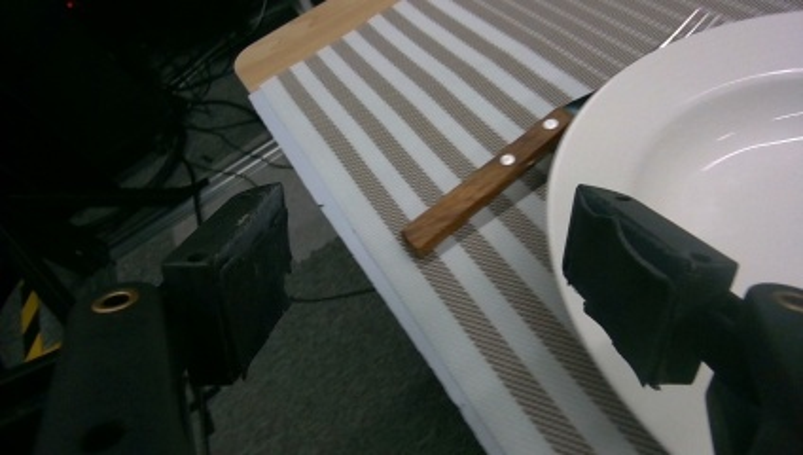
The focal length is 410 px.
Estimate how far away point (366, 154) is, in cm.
23.7
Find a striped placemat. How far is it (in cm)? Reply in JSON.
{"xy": [391, 112], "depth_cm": 25.1}
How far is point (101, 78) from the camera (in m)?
1.17
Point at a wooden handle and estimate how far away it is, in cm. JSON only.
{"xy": [447, 215], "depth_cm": 19.1}
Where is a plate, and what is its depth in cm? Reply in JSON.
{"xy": [684, 137], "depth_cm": 17.5}
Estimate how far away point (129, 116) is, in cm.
126.6
